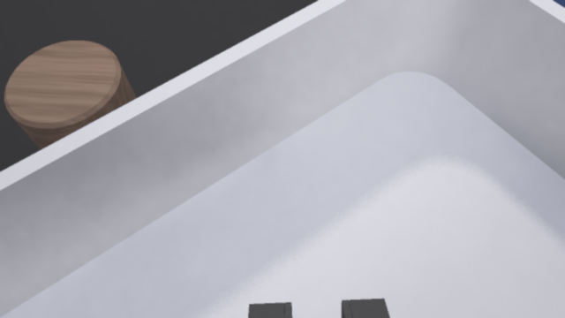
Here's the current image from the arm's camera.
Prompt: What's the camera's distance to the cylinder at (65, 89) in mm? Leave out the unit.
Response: 145

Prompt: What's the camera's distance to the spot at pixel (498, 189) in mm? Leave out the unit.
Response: 171

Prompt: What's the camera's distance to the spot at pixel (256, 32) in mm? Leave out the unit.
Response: 224

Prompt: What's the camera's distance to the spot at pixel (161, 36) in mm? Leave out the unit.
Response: 225

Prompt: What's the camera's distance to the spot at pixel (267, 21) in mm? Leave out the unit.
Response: 227

